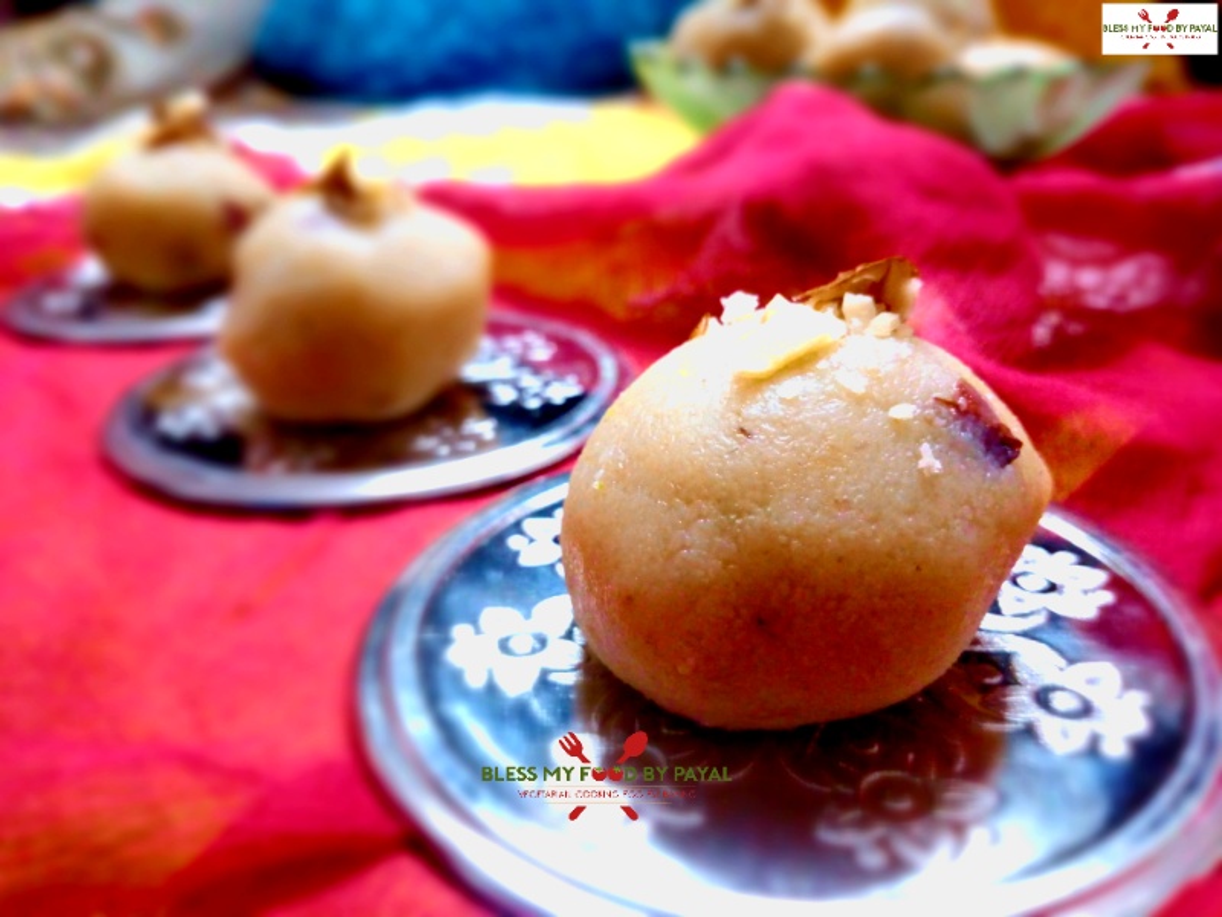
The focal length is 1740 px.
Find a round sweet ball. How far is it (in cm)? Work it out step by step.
Position in the image: (799, 512)
Edges: (588, 645), (987, 388)
Apparent size = √((987 − 588)² + (645 − 388)²) = 475 px
Actual size ≈ 4.8 cm
Distance from the camera = focal length × actual size / apparent size = 1740 × 4.8 / 475 = 17.6 cm
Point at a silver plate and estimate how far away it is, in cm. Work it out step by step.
Position in the image: (370, 462)
Edges: (113, 457), (613, 393)
Apparent size = √((613 − 113)² + (457 − 393)²) = 504 px
Actual size ≈ 8.6 cm
Distance from the camera = focal length × actual size / apparent size = 1740 × 8.6 / 504 = 29.7 cm
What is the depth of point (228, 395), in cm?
34.4
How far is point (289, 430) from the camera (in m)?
0.327
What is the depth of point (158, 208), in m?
0.412
